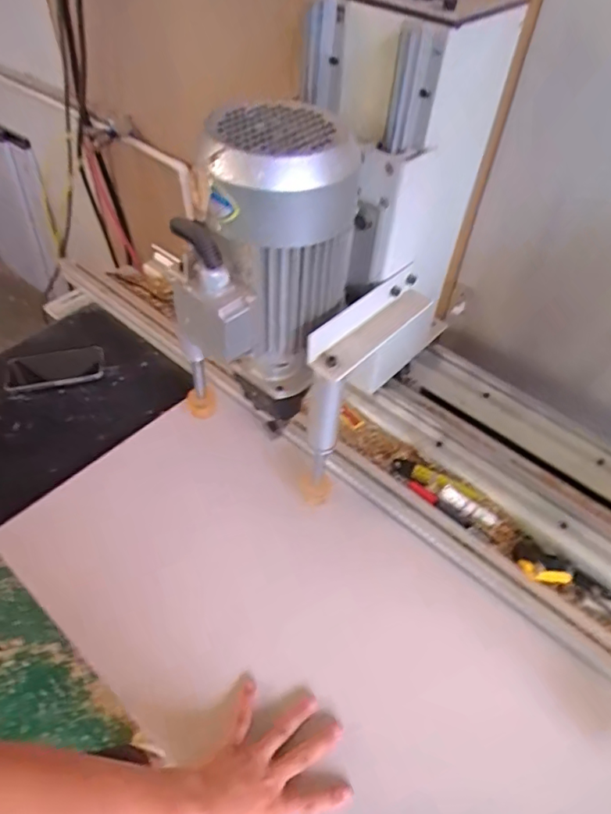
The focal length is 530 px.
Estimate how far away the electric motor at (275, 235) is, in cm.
56.4
